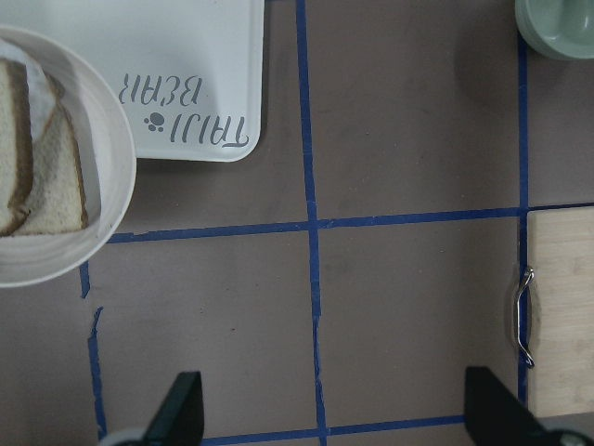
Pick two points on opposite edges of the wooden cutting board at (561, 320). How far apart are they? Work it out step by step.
Physical span ≈ 23.4 cm
Opposite edges: (561, 210), (561, 413)
Span in pixels = 413 - 210 = 203 px
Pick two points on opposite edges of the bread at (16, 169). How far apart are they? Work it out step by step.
Physical span ≈ 13.4 cm
Opposite edges: (16, 62), (16, 229)
Span in pixels = 229 - 62 = 167 px
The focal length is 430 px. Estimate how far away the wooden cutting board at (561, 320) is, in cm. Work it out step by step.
Distance from the camera = focal length × physical span / span in pixels = 430 × 23.4 / 203 = 49.6 cm
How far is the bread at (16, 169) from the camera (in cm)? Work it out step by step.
Distance from the camera = focal length × physical span / span in pixels = 430 × 13.4 / 167 = 34.5 cm
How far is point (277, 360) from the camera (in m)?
0.476
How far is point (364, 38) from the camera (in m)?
0.446
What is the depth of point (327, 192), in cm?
46.0
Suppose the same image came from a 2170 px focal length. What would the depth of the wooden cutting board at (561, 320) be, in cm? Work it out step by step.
Distance from the camera = focal length × physical span / span in pixels = 2170 × 23.4 / 203 = 250.1 cm
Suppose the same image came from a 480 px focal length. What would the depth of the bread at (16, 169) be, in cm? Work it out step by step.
Distance from the camera = focal length × physical span / span in pixels = 480 × 13.4 / 167 = 38.5 cm
